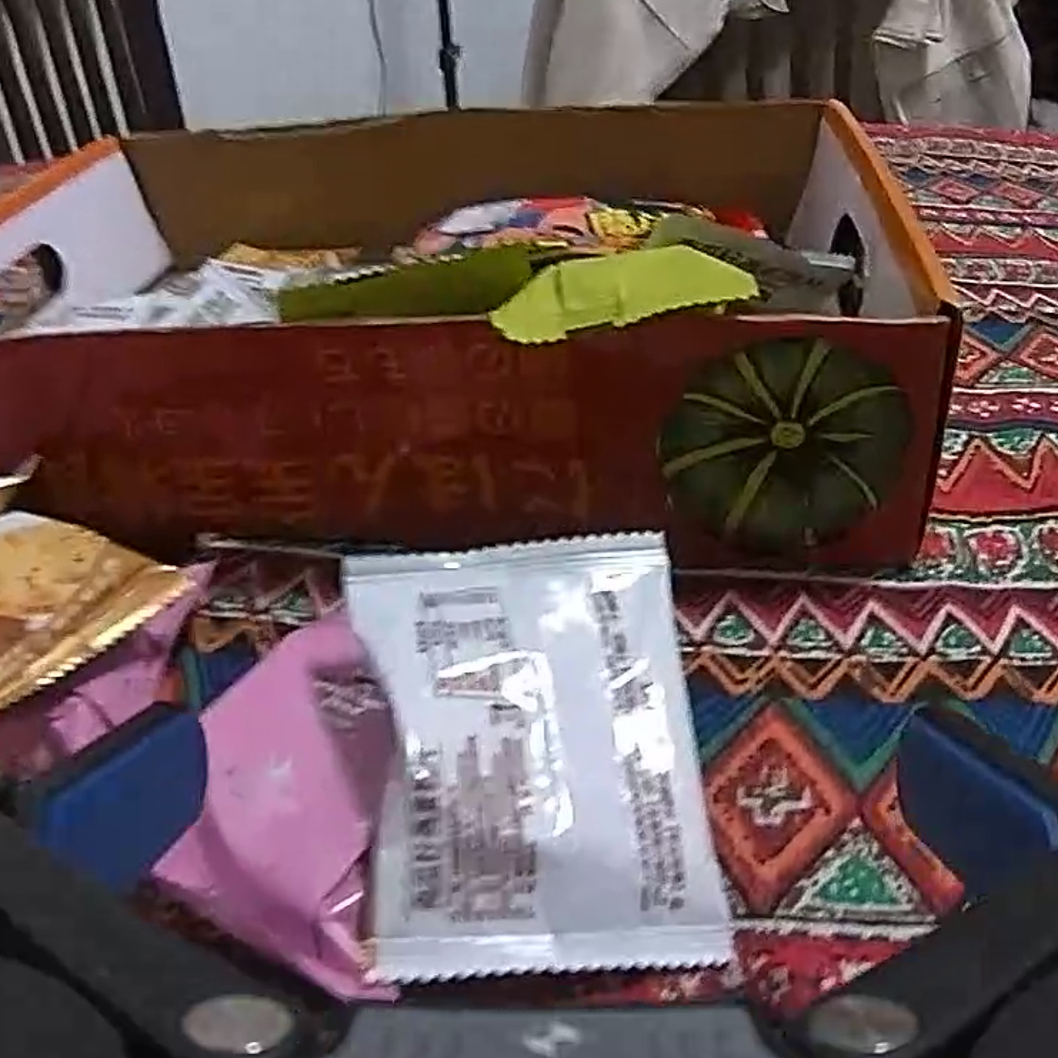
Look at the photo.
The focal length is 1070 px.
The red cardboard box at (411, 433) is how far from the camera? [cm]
I'd say 25cm.
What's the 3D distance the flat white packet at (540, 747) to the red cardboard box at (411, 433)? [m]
I'd say 0.10m.
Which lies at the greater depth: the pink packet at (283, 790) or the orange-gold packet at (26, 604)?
The orange-gold packet is farther.
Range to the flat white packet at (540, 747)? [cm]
The camera is 18cm from the flat white packet at (540, 747).
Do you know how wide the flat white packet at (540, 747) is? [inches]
It measures about 2in.
